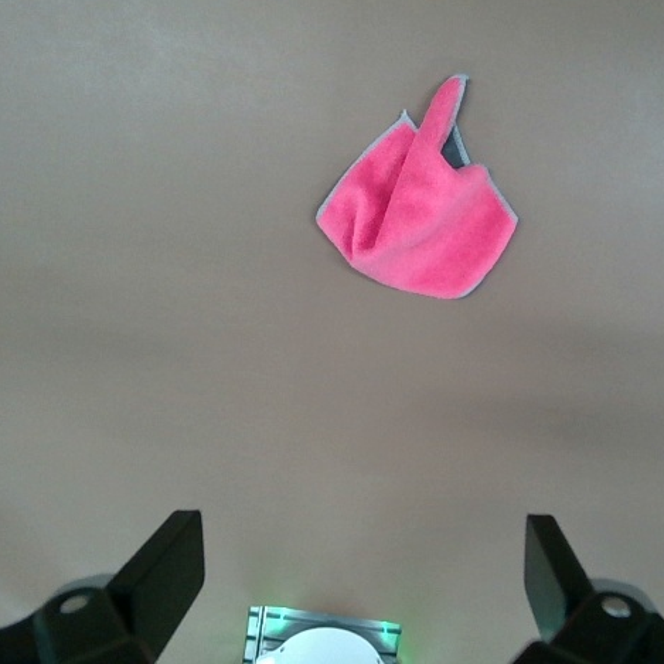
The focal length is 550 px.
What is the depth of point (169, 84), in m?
0.521
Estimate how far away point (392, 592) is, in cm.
69.0
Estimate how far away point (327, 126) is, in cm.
53.6
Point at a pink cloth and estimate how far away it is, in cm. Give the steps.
Pixel: (419, 224)
Edges: (378, 140), (497, 259)
Span in the image = √((497 - 378)² + (259 - 140)²) = 168 px
Physical span ≈ 16.9 cm
Depth = focal length · physical span / span in the image = 550 · 16.9 / 168 = 55.3 cm
